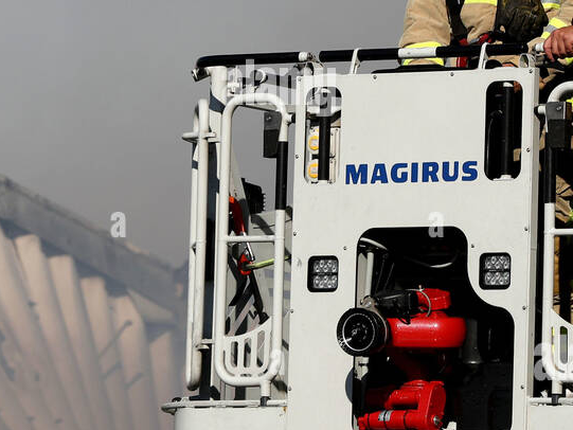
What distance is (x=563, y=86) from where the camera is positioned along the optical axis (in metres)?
9.67

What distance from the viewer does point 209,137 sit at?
10.7m

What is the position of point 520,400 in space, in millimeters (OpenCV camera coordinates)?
(1099, 872, 9498)

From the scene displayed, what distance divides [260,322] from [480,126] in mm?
2003

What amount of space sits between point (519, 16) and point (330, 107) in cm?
143

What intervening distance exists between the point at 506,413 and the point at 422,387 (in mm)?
427

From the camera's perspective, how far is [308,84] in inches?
401

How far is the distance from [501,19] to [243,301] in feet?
6.86

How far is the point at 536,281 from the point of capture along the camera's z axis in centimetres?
977

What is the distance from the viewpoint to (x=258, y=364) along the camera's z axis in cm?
1038

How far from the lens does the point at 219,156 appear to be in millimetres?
10463

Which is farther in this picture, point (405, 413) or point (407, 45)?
point (407, 45)

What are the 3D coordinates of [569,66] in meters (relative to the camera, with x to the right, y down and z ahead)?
(1.55, -0.82, 11.03)

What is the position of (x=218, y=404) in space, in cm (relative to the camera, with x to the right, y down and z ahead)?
(-34, 95, 1018)

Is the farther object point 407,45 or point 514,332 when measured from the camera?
point 407,45

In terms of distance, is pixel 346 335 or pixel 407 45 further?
pixel 407 45

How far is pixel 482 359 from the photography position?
9.94 meters

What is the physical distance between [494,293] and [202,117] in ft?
6.50

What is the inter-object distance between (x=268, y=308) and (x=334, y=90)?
1548mm

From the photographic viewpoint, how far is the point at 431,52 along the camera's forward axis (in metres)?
10.3

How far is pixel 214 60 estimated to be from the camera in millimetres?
10811
